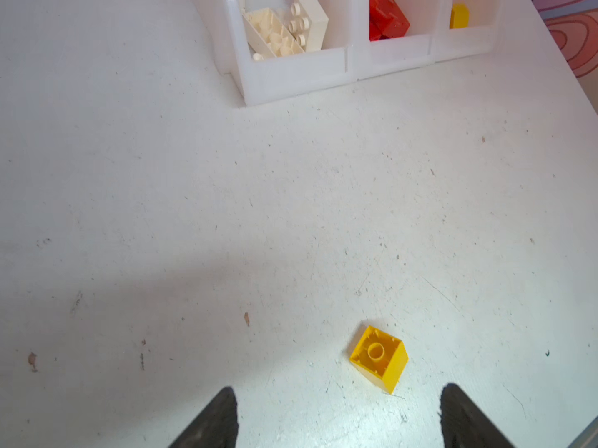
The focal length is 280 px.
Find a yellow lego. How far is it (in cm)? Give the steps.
Position in the image: (378, 356)
Opposite edges: (355, 346), (402, 371)
Apparent span = sqrt((402 - 355)**2 + (371 - 346)**2) = 53 px
Physical span ~ 4.0 cm
Distance = focal length * physical span / apparent span = 280 * 4.0 / 53 = 21.1 cm
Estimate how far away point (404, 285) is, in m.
0.266
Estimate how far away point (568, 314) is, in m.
0.329
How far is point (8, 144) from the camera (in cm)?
19.4
